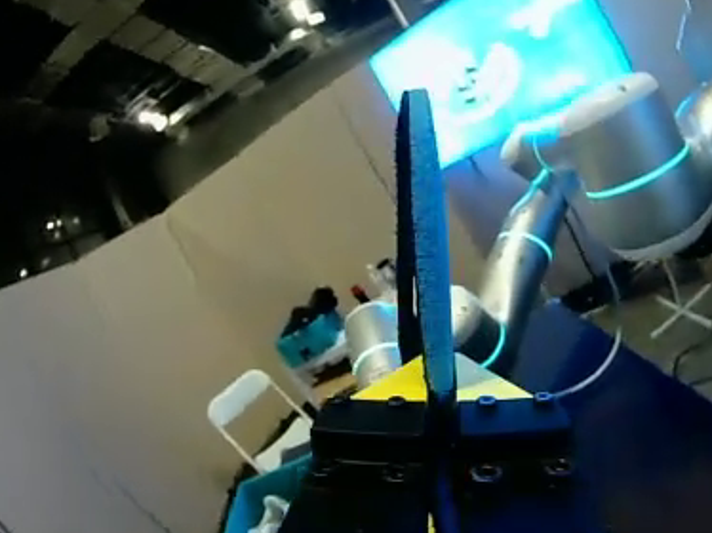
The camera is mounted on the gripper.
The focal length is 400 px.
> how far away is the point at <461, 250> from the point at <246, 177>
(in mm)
1421mm
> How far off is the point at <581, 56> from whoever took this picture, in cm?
118.9cm
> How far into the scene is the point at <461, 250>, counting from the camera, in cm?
226.5cm
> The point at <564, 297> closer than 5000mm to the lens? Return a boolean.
True
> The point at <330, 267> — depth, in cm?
252.3cm
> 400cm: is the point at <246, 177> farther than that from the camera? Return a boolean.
False
